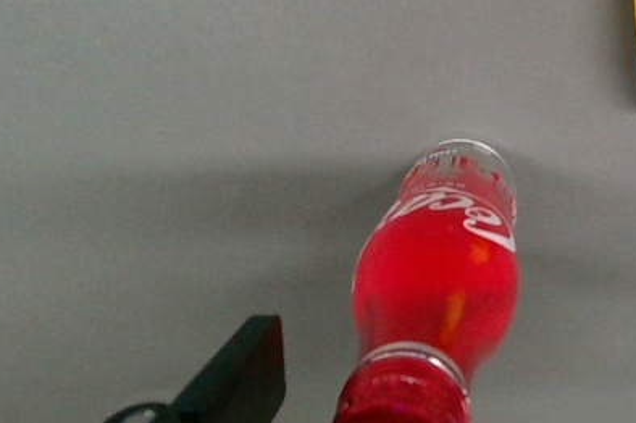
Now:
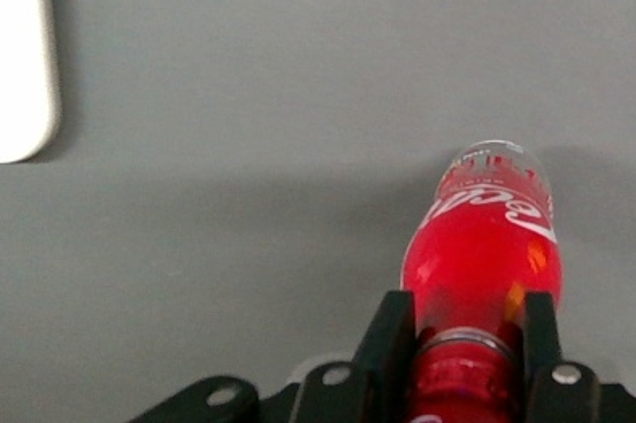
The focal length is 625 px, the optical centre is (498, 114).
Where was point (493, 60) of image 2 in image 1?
[328, 2]
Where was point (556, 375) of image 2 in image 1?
on the gripper
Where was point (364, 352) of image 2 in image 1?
on the gripper
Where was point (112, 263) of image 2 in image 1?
out of view
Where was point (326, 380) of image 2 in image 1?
on the gripper
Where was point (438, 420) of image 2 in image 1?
moved
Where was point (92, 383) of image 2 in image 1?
out of view
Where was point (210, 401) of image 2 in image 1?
on the gripper
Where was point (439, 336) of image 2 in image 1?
moved
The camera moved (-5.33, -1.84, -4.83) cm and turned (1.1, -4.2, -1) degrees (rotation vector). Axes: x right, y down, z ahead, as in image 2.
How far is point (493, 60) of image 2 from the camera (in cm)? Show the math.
Same point in image 1: (328, 2)
Lens distortion: small
Corrected for the turn = (328, 2) rotated by (-1.1, 4.2, 1) degrees = (379, 14)
Parallax in x = 379 - 493 = -114 px
Pixels from centre = 379 - 498 = -119 px
Depth = (focal length · move right - pixels from centre · move ahead) / parallax = (625 · (-5.33) - (-119) · (-4.83)) / (-114) = (-3331.25 - 574.77) / (-114) = -3906.02 / (-114) = 34.3 cm
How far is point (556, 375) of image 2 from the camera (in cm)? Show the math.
Same point in image 1: it moves with the camera, so can't triangulate
Depth by eye ≈ 10.7 cm
